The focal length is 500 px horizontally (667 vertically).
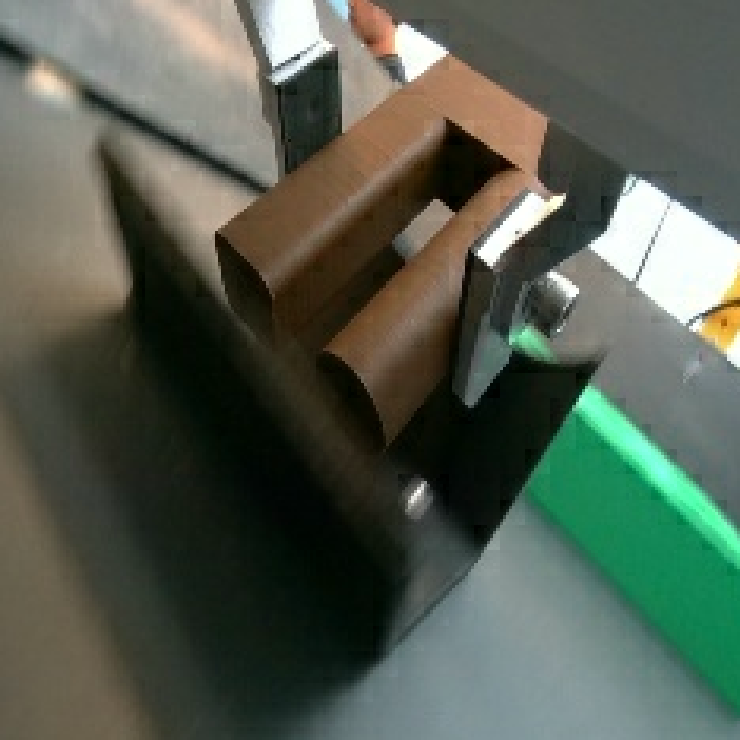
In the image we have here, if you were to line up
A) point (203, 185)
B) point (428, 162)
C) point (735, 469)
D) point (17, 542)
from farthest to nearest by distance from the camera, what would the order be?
point (735, 469), point (203, 185), point (428, 162), point (17, 542)

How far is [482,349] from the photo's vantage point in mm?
125

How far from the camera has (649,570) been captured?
0.27 meters

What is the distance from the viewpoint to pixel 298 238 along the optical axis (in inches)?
5.18

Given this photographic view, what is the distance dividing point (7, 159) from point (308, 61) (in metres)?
0.12

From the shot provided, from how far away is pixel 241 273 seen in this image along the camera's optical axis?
0.13 meters

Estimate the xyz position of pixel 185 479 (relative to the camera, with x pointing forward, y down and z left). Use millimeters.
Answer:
(121, 20, 46)

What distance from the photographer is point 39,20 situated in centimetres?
26.1

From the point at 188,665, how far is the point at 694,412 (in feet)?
1.86

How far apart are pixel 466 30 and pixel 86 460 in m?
0.10

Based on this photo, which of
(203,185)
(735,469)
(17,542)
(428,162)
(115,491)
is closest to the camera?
(17,542)

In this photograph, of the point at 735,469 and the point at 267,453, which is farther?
the point at 735,469

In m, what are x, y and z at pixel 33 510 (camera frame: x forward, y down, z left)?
(0.090, 0.020, 0.062)

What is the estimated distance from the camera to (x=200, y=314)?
11.8 cm

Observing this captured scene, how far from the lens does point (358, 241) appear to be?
0.15 m

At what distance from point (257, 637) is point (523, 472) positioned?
4.14 inches

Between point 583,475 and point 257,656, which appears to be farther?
point 583,475

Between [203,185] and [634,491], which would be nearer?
[634,491]

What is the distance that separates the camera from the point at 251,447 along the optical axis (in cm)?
12.5

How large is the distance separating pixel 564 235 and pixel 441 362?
37 mm

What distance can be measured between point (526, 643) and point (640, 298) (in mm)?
467

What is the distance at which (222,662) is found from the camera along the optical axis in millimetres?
93

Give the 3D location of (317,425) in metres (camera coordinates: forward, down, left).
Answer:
(0.096, 0.008, 0.010)
